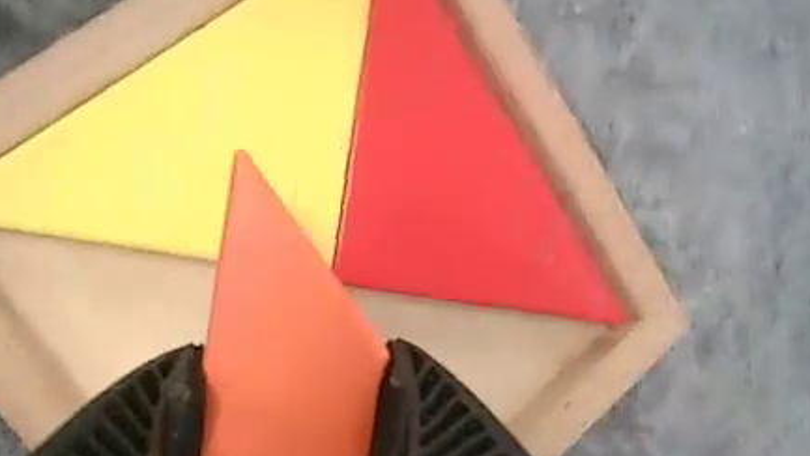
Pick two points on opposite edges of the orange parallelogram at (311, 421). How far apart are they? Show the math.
Actual span ≈ 2.4 cm
Opposite edges: (206, 405), (372, 431)
Apparent span = √((372 − 206)² + (431 − 405)²) = 168 px
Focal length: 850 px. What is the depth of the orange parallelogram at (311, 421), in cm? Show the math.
Depth = focal length × actual span / apparent span = 850 × 2.4 / 168 = 12.1 cm
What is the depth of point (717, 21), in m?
0.209
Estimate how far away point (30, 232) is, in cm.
14.3
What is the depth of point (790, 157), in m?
0.218
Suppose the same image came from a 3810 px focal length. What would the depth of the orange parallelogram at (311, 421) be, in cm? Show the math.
Depth = focal length × actual span / apparent span = 3810 × 2.4 / 168 = 54.4 cm
